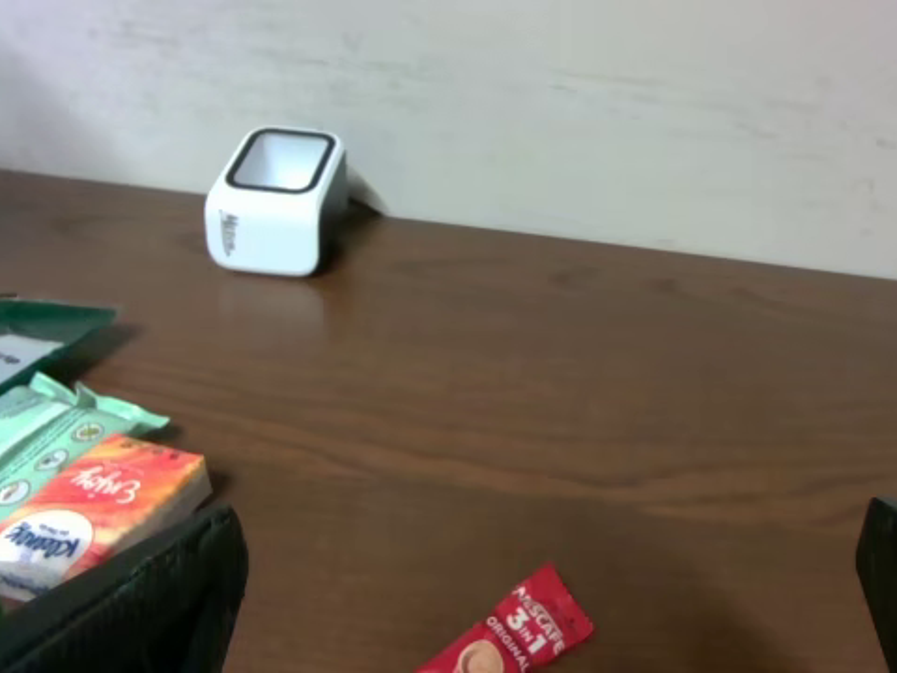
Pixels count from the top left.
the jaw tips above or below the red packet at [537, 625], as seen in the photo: above
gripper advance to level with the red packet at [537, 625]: 10.7 centimeters
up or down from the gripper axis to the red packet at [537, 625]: down
